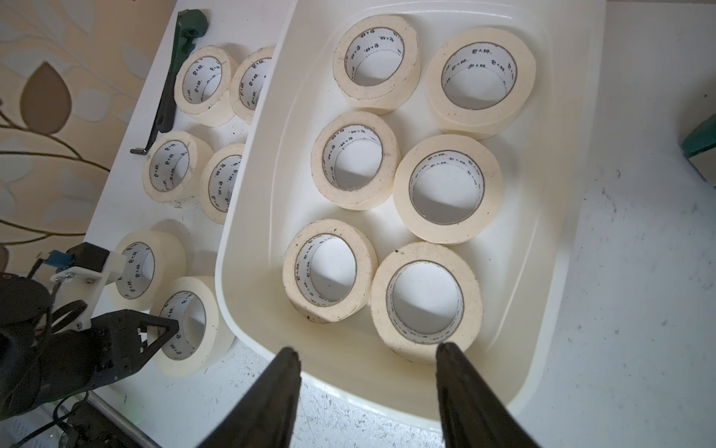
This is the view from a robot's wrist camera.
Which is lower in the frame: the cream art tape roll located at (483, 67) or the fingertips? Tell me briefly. The fingertips are lower in the frame.
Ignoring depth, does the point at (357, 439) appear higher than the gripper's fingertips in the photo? No.
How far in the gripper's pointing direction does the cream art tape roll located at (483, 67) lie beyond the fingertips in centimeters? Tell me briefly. It's 31 cm.
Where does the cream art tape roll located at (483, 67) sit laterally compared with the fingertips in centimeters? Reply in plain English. Roughly 15 cm right for the cream art tape roll located at (483, 67).
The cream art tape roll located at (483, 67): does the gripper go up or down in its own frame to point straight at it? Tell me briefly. It's up in the gripper's frame.
